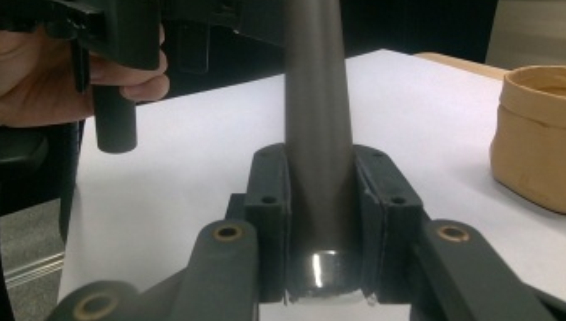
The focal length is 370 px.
Tell me the distance from the camera to the surface at column 348, row 189. Give it in mm. A rough figure will do. Number only. -> 82
The surface at column 15, row 56 closer than 500 mm to the lens? -> yes
the depth at the surface at column 550, row 5? Give it in mm. A rough figure will do. Number only. -> 1291
Say the depth of the surface at column 553, row 266. Give it in mm. A rough figure will do. Number only. -> 203
depth of the surface at column 309, row 52
Give it in mm. A rough figure will do. Number only. -> 94
Give me the range from the camera to the surface at column 407, row 15. Give it in mm. A rough figure will do. Number only. -> 1270
Straight-line distance, the surface at column 553, row 266 to the surface at column 15, row 56? Give it in mm. A rough figure will do. Number only. -> 324
